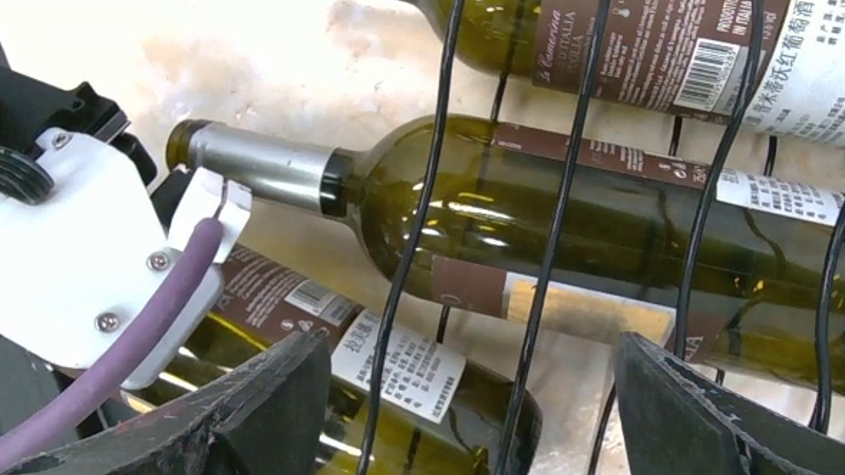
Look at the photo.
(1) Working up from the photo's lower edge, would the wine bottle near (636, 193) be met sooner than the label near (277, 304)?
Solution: no
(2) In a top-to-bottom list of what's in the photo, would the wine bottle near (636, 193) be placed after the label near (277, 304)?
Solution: no
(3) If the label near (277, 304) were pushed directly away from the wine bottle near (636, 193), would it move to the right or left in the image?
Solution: left
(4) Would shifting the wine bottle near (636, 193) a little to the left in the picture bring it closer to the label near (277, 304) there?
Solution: yes
